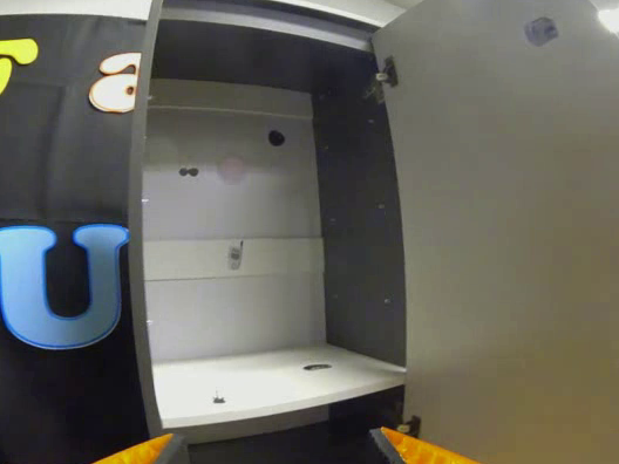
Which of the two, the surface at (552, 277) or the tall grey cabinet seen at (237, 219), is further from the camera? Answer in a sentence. In terms of distance to the camera, between the surface at (552, 277) and the tall grey cabinet seen at (237, 219) the larger belongs to the tall grey cabinet seen at (237, 219).
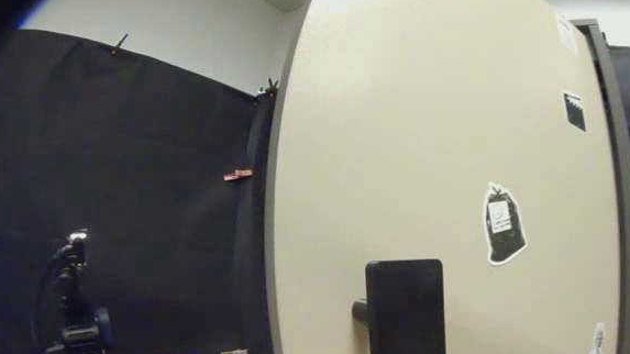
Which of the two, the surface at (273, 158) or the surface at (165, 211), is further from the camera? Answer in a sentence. In terms of distance to the camera, between the surface at (273, 158) and the surface at (165, 211) the larger belongs to the surface at (165, 211).
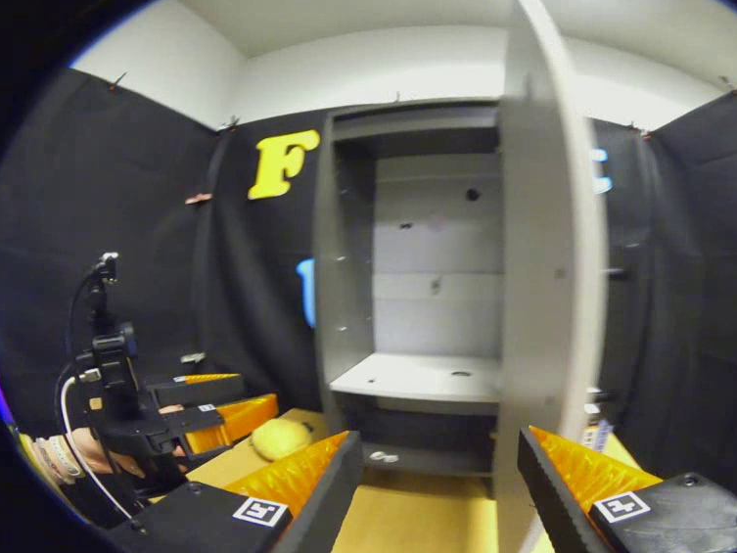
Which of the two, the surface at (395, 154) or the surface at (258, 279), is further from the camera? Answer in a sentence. In terms of distance to the camera, between the surface at (395, 154) and the surface at (258, 279) the larger belongs to the surface at (258, 279).
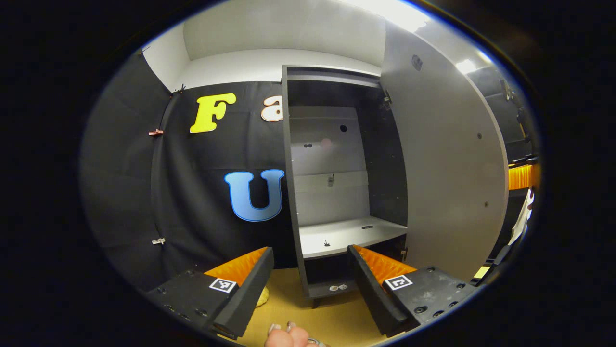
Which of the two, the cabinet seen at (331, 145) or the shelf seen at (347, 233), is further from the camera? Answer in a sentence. In terms of distance to the camera, between the cabinet seen at (331, 145) and the shelf seen at (347, 233) the larger belongs to the cabinet.
